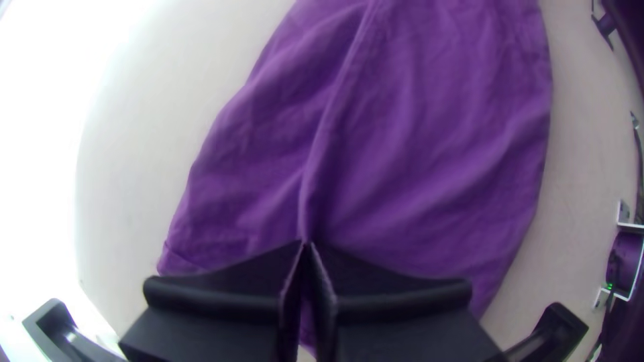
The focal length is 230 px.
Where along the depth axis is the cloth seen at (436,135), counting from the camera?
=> 10.0cm
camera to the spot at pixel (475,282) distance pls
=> 9.4cm
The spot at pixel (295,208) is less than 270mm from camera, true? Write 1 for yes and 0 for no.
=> 1
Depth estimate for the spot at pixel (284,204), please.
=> 11.7cm
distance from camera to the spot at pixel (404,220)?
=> 10.4cm
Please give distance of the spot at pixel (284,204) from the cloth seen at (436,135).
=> 8.5cm
